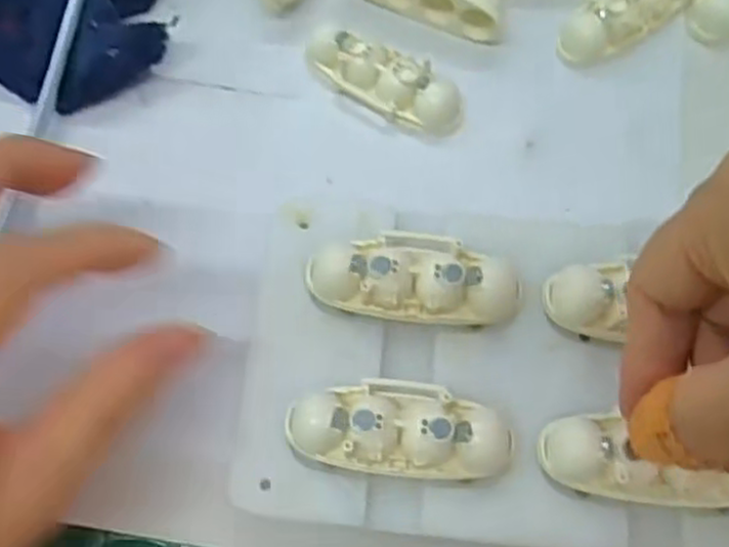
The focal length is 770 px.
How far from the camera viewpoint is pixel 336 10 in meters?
0.29

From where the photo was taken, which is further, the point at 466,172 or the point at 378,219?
the point at 466,172

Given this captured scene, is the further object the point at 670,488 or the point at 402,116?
the point at 402,116

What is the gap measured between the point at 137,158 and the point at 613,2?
183 mm

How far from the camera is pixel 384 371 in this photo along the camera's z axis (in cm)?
23.4

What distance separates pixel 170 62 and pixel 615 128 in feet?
0.55

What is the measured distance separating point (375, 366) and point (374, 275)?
0.03 meters

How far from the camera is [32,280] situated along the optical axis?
17.8 cm

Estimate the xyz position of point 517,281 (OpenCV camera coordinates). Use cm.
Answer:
(4.7, 0.2, 23.9)

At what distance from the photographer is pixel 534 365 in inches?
9.12

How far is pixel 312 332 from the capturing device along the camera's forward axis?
0.24 meters

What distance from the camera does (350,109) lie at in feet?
0.93

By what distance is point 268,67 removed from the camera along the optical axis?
29.0cm

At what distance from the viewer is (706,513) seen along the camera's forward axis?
8.67 inches

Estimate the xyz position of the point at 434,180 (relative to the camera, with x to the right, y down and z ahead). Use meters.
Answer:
(0.025, -0.033, 0.277)

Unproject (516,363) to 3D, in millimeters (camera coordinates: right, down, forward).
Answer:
(46, 27, 233)

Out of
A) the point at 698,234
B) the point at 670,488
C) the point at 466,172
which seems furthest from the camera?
the point at 466,172

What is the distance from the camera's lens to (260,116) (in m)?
0.28

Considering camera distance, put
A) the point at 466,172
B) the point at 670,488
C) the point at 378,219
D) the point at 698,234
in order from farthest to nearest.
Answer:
the point at 466,172 → the point at 378,219 → the point at 670,488 → the point at 698,234

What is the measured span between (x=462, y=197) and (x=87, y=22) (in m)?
0.15

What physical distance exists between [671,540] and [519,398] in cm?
5.7

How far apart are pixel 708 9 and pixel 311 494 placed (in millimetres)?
227
